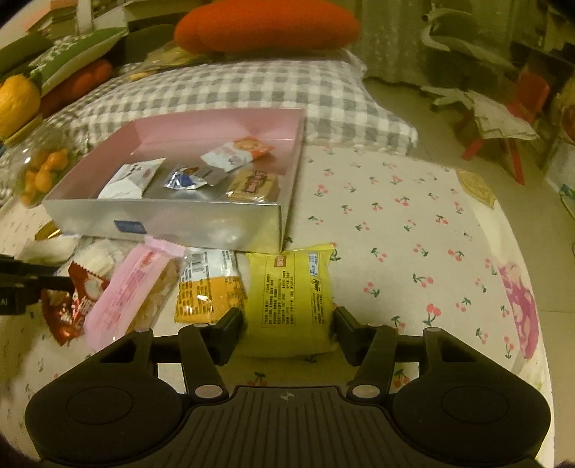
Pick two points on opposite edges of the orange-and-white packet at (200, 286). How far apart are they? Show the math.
True size ≈ 4.6 cm
Endpoints: (178, 286), (243, 286)
Size in the image = 243 - 178 = 65 px
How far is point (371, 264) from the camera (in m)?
0.197
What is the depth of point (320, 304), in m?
0.134
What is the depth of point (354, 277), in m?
0.190
